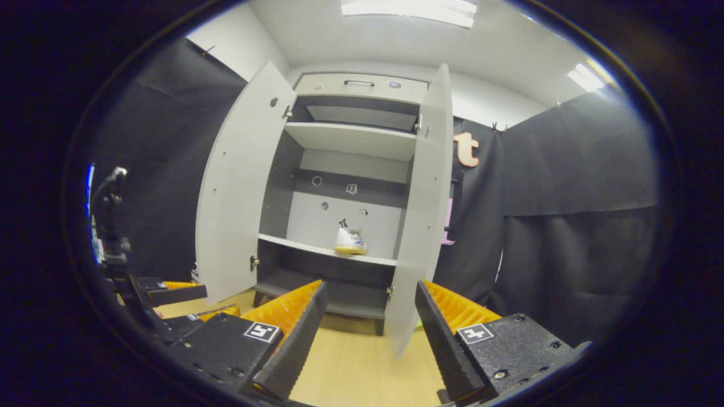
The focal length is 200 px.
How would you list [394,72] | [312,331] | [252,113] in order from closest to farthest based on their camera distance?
[312,331] < [252,113] < [394,72]

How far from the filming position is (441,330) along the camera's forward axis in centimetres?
7.6

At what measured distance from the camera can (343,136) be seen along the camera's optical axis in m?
0.69

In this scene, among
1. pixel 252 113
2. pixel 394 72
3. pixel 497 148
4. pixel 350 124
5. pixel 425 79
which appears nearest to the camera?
pixel 252 113

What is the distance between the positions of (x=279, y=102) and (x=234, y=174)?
1.077 ft

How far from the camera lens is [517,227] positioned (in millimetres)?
901

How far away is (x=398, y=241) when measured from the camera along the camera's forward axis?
73.4cm

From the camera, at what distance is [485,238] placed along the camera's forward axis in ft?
3.38

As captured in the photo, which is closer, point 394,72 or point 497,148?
point 497,148

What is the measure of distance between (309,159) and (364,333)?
892 millimetres

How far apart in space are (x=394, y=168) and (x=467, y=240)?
27.89 inches

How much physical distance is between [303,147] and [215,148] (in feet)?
1.84

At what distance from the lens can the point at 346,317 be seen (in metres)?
0.64

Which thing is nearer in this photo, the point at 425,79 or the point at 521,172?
the point at 425,79

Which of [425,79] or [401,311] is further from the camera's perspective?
[425,79]

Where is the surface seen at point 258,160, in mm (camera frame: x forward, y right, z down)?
(521, -325, -153)

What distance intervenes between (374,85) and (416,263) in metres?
0.71

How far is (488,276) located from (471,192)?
66.5 cm

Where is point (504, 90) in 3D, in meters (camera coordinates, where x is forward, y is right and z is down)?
(1.229, 1.493, -1.408)

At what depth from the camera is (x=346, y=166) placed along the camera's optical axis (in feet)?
2.87

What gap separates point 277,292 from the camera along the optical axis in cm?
55.1

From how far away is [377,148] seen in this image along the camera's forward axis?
765 millimetres

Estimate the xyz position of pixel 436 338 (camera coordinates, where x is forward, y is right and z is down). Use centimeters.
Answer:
(7.8, 4.3, 8.9)
